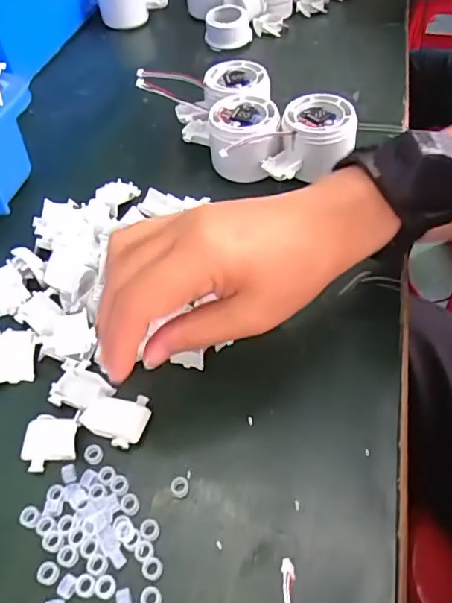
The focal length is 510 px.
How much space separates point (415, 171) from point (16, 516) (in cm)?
25.8

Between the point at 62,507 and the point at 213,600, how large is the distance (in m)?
0.088

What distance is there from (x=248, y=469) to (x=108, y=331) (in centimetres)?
10.4

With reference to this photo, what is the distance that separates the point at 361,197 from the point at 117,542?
0.210 metres

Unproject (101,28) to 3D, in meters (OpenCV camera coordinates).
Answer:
(-0.156, -0.342, 0.621)

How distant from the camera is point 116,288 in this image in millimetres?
250

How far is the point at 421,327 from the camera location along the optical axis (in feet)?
1.633

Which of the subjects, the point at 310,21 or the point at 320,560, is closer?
the point at 320,560

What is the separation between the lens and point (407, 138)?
0.223m

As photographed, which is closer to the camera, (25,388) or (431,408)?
(25,388)

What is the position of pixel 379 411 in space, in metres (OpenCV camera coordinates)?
(0.088, 0.062, 0.295)

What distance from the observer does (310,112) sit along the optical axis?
1.282 feet

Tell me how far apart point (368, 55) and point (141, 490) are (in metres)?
0.502

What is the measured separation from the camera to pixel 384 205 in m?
0.264

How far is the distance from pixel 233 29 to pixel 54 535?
515mm

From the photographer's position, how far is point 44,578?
257mm

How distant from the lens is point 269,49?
56.2 centimetres

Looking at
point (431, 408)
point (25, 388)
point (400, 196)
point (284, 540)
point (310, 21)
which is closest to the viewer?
point (400, 196)

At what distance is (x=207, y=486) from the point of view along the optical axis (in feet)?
0.910

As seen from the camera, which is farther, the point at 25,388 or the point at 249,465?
the point at 25,388

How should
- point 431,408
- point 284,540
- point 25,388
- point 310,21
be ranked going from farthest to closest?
point 310,21
point 431,408
point 25,388
point 284,540

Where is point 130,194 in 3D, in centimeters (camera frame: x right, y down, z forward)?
(-7.6, -8.7, 40.8)

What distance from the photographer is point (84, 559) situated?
0.259 meters
